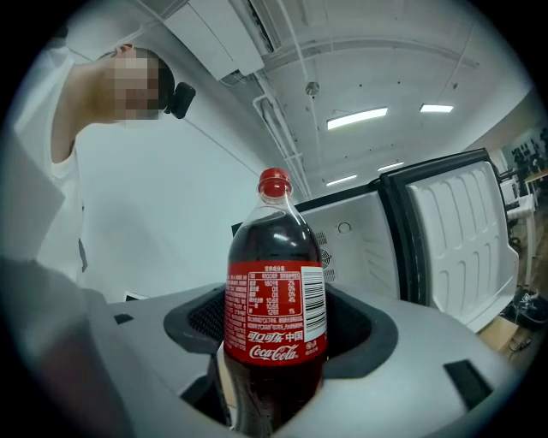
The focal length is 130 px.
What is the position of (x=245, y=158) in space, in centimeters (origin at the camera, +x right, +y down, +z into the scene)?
(-38.6, -77.7, 155.5)

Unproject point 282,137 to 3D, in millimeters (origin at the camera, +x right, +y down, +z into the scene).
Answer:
(130, -1389, 1982)

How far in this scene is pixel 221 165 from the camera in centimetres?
105.9

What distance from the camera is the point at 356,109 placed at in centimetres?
210.3

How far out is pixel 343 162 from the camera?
410.7 cm

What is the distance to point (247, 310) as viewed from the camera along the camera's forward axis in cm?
5.5

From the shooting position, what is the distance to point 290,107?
2.10 metres

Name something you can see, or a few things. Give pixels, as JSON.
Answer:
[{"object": "door", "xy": [459, 239]}]

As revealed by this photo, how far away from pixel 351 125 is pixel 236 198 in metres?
3.41

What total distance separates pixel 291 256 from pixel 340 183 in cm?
553.6

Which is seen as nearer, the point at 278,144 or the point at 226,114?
the point at 226,114

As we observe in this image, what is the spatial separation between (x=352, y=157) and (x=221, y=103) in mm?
4284

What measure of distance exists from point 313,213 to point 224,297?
0.27 m

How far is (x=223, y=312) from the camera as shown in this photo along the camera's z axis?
72 mm

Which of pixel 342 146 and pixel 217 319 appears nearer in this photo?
pixel 217 319

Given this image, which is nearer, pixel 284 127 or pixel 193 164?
pixel 193 164

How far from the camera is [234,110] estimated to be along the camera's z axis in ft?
5.28

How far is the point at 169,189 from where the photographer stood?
0.56 m
